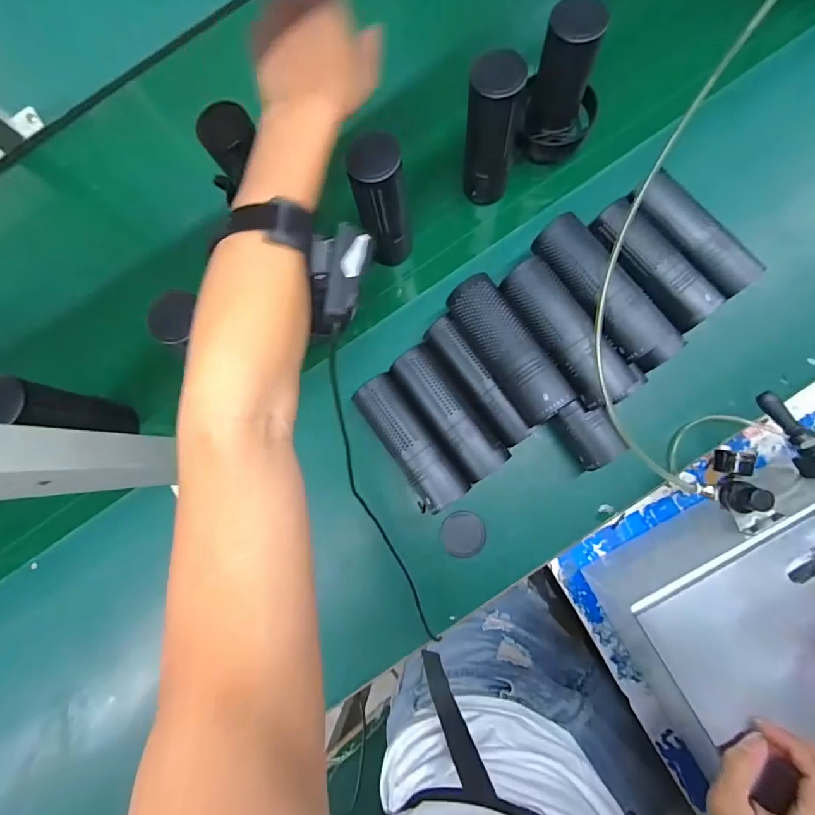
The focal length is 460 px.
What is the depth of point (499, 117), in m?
0.477
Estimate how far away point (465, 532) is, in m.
0.532
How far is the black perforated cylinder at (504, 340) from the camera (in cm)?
47.8
